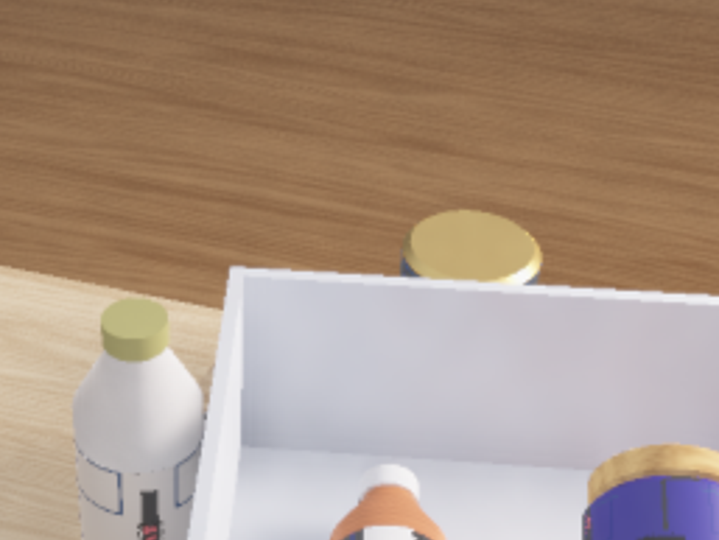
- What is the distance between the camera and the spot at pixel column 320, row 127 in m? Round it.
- about 2.4 m
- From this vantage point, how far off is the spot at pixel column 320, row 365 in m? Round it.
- about 0.8 m
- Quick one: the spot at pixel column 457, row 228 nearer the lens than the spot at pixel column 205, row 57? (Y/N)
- Y
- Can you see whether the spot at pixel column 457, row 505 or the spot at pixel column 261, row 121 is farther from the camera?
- the spot at pixel column 261, row 121
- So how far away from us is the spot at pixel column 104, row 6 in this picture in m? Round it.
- about 2.8 m
